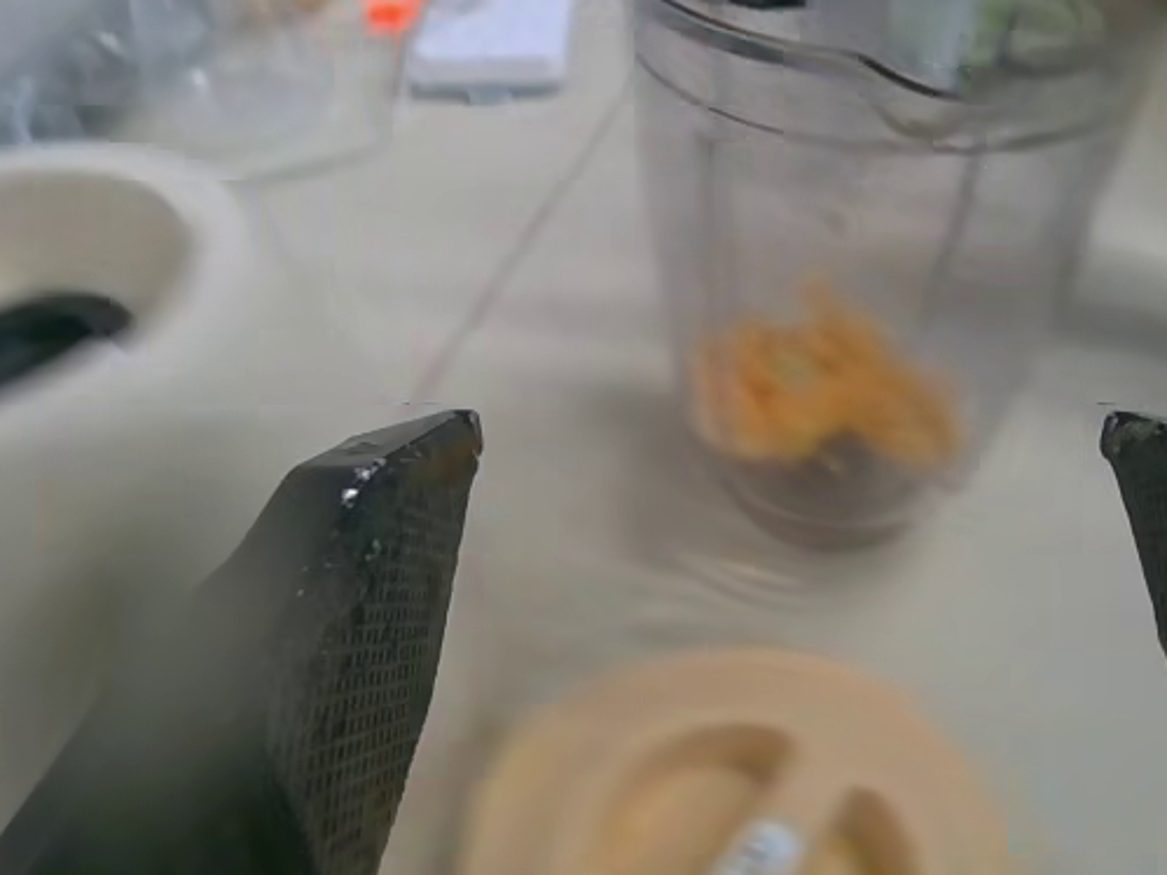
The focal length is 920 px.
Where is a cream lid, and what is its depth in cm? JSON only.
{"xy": [747, 787], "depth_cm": 22.0}
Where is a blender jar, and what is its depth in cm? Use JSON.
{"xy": [882, 111], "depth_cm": 16.4}
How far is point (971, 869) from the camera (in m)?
0.201
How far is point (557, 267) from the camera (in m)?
0.405
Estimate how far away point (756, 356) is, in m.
0.231
